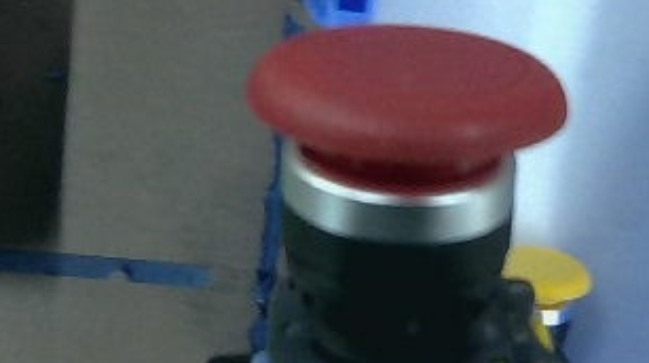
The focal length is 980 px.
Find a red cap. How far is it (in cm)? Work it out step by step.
Pixel: (413, 108)
Endpoints: (247, 89), (560, 124)
Size in pixels = √((560 - 247)² + (124 - 89)²) = 315 px
Actual size ≈ 4.2 cm
Depth = focal length × actual size / size in pixels = 980 × 4.2 / 315 = 13.1 cm
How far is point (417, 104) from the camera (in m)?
0.124
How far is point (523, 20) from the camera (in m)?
0.366
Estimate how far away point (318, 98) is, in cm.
12.7
